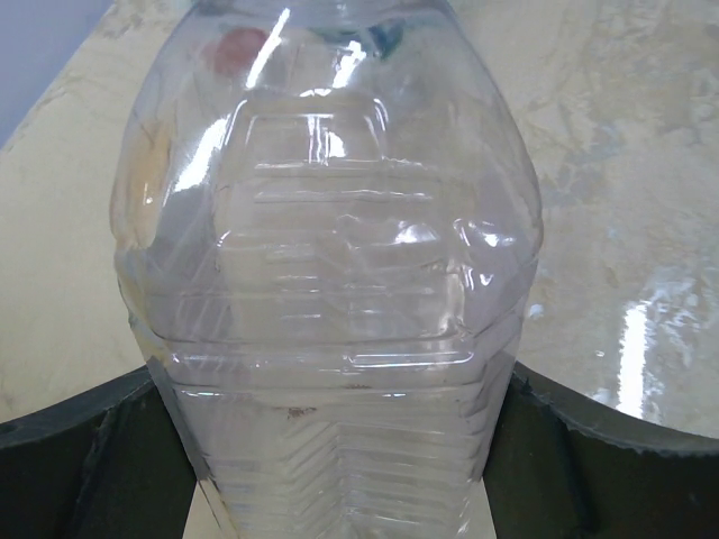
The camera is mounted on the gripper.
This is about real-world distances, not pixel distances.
(1) Work out how far the spot at pixel x=526, y=274 is from the spot at pixel x=439, y=517. Roughly is fine.
Solution: Roughly 19 cm.
(2) Need the closer of the spot at pixel x=146, y=390 and the spot at pixel x=634, y=277 to the camera.
Solution: The spot at pixel x=146, y=390.
(3) camera to the spot at pixel x=545, y=484 distance pls
Roughly is fine.
Solution: Roughly 9 cm.
(4) Estimate the distance from the camera to the spot at pixel x=528, y=517. Roughly is fine.
Solution: Roughly 9 cm.
(5) Tell me whether the spot at pixel x=439, y=517 is closer to the camera than the spot at pixel x=526, y=274. (yes/no)
Solution: Yes.
